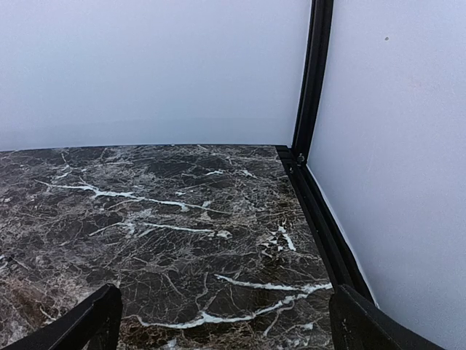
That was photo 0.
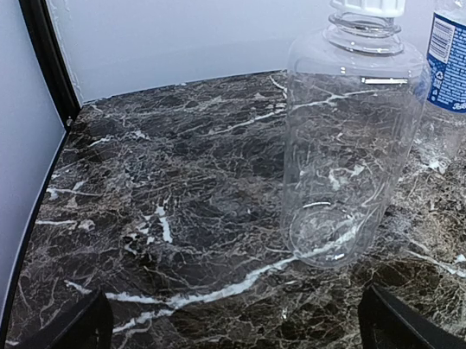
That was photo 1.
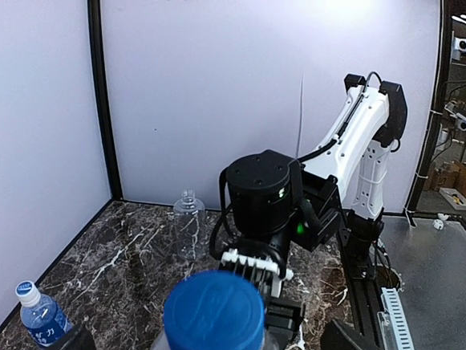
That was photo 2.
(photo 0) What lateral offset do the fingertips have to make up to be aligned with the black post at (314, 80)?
Close to 157 millimetres to the right.
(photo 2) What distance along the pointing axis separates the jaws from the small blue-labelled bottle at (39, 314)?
148 millimetres ahead.
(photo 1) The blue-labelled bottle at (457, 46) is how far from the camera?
Around 176 millimetres.
